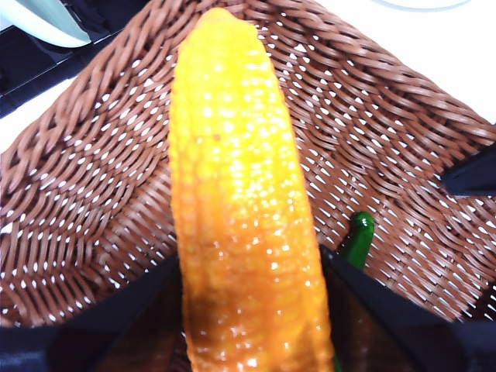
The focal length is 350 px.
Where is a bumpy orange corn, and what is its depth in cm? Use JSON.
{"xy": [256, 297], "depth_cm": 10.0}
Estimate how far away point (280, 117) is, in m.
0.104
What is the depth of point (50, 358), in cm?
6.5
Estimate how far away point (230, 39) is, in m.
0.104
